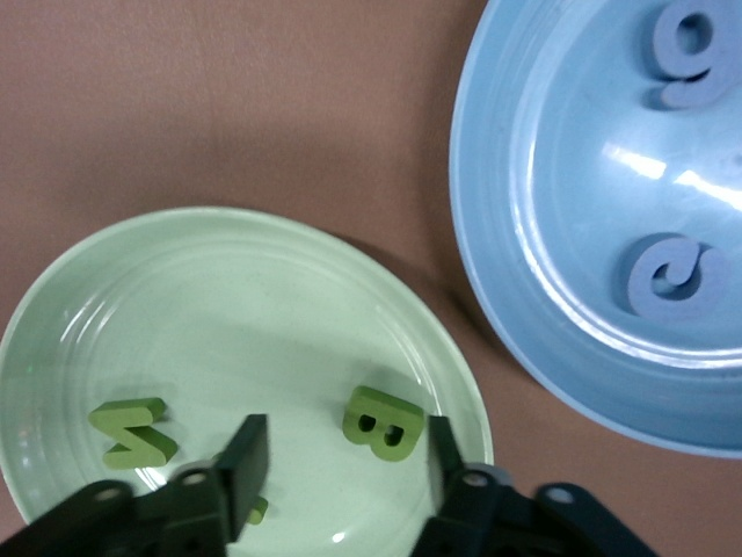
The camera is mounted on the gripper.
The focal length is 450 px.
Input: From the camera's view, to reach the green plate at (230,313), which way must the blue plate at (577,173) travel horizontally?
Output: Left.
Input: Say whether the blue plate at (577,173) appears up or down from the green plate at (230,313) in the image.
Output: Up.
